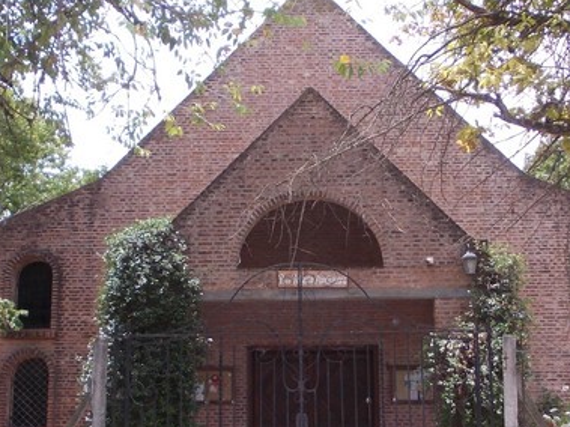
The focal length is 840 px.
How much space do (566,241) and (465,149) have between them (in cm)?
816

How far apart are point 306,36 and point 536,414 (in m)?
11.9

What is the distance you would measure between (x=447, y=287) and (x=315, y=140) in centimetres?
331

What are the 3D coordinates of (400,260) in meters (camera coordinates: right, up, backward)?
(1.92, -0.79, -13.97)

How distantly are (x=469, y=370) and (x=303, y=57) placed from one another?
29.0 ft

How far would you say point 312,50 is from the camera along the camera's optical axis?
1876cm

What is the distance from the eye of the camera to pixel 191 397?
12519 millimetres

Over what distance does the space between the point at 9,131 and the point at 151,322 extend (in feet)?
13.8

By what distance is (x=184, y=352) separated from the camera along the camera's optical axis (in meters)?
12.7

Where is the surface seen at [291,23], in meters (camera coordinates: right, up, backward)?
(0.07, 2.13, -9.62)

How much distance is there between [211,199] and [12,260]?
491 cm

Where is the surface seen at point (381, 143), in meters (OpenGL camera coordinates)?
(1.02, 0.74, -9.03)

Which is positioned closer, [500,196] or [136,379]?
[136,379]

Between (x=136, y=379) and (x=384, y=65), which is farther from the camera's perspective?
(x=136, y=379)

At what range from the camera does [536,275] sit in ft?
53.0

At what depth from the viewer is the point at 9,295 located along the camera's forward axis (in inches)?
649

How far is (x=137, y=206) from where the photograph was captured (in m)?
17.2

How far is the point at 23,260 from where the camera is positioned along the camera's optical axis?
16.8 meters

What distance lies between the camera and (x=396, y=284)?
13933 mm

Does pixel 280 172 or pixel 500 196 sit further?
pixel 500 196

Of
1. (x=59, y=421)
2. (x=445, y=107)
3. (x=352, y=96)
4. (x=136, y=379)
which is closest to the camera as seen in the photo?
(x=445, y=107)

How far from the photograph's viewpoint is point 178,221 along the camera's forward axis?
558 inches

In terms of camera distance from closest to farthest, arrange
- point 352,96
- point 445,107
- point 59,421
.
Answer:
point 445,107 < point 59,421 < point 352,96
